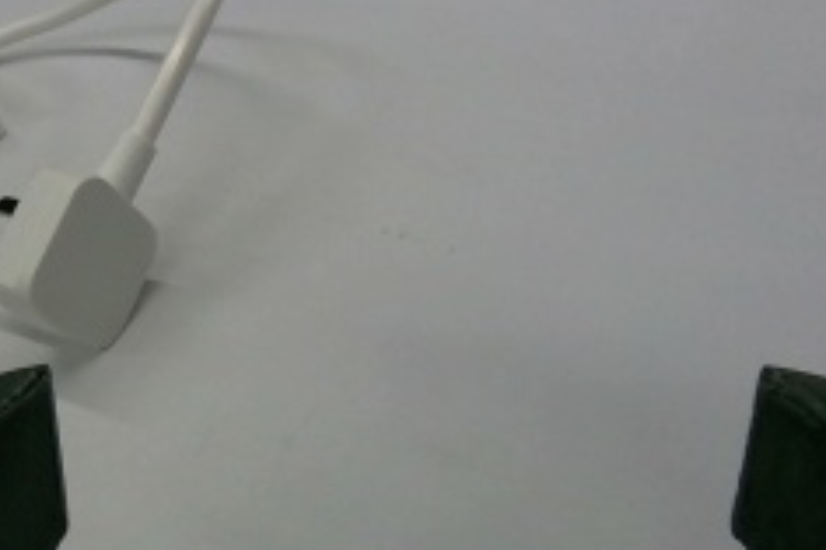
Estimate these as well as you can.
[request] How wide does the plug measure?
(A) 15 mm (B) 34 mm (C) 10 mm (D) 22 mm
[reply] B
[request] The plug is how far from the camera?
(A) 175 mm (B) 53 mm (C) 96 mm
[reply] A
